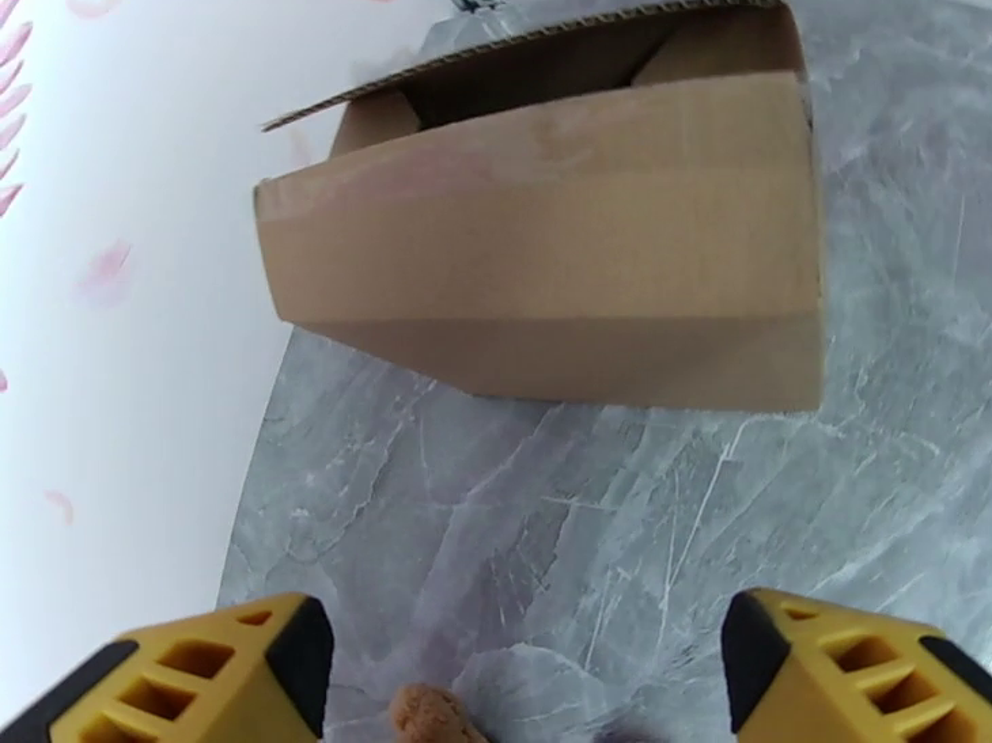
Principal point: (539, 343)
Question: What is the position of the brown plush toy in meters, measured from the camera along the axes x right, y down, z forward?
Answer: -0.062, 0.213, 0.272

